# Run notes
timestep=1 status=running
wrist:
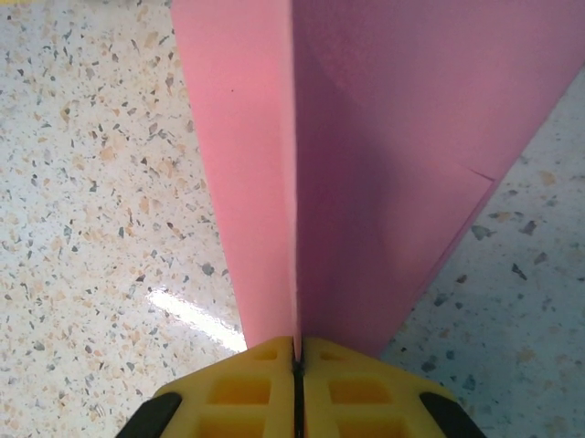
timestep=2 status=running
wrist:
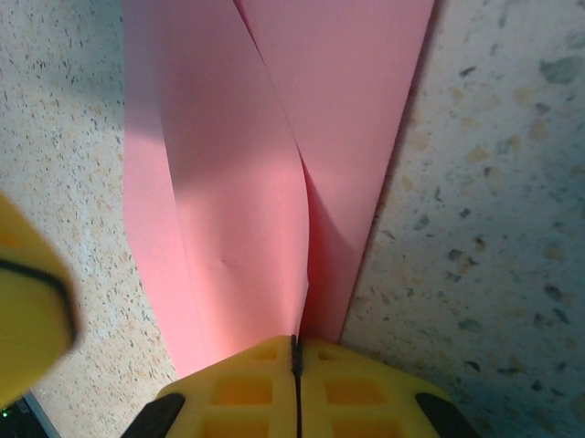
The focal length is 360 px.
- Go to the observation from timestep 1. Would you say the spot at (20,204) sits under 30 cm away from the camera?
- Yes
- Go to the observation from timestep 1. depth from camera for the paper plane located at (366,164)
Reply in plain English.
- It's about 8.7 cm away.
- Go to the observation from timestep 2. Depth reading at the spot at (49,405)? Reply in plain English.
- Roughly 32.6 cm.
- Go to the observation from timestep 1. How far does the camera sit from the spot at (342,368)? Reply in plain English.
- 7.2 cm.
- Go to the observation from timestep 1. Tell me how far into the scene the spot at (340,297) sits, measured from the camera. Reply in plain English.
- That's 9.1 cm.
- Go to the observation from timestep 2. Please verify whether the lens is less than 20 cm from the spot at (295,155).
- Yes
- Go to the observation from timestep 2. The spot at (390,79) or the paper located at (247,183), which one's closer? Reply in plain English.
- Closer: the spot at (390,79)
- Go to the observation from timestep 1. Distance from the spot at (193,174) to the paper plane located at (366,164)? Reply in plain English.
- The distance is about 4.8 cm.
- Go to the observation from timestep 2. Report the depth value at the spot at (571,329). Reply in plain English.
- Depth: 5.5 cm.
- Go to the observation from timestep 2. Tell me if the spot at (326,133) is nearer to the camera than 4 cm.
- No
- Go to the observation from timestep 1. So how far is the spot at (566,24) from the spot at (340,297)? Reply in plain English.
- 7.8 cm or so.
